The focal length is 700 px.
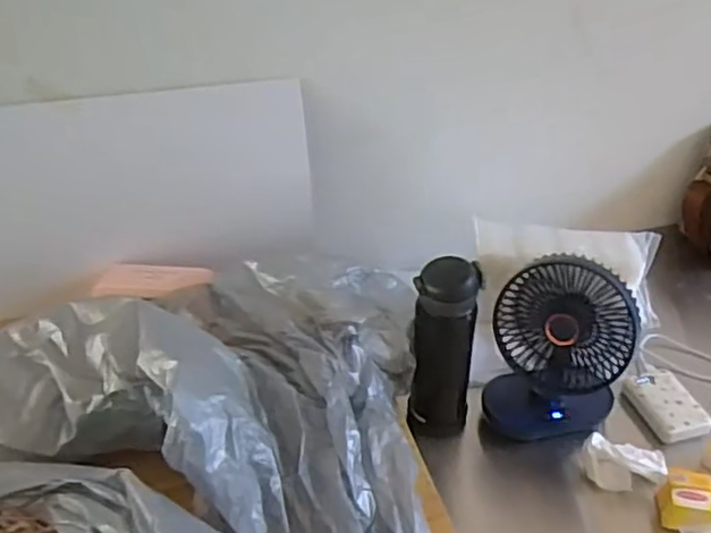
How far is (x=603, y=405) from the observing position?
0.79 metres

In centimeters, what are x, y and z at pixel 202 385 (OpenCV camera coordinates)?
(-12.2, 9.5, 56.2)

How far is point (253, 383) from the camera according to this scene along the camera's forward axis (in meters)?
0.62

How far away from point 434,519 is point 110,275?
18.04 inches

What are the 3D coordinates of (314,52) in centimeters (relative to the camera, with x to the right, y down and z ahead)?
(-4.9, -25.8, 84.1)

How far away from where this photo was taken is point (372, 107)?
0.90 m

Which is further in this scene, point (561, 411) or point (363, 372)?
point (561, 411)

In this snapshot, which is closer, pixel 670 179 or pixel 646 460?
pixel 646 460

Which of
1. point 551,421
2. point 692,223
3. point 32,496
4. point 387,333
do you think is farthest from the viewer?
point 692,223

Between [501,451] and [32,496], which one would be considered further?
[501,451]

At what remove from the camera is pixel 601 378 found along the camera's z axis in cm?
74.5

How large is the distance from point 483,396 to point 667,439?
0.20m

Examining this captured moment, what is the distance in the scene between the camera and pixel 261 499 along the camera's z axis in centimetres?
56.6

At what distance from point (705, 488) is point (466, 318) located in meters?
0.28

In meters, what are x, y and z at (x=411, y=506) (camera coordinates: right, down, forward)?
(0.046, 0.198, 0.574)

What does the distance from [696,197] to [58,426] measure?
2.955 feet

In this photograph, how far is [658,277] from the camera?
1.11 meters

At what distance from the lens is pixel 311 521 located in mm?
559

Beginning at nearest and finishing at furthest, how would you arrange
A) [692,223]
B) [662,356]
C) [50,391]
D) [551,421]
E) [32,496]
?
[32,496]
[50,391]
[551,421]
[662,356]
[692,223]

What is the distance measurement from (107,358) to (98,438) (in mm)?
73

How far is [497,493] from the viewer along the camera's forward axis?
83.9 centimetres

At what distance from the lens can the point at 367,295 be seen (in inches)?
29.97

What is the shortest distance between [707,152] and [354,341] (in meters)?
0.68
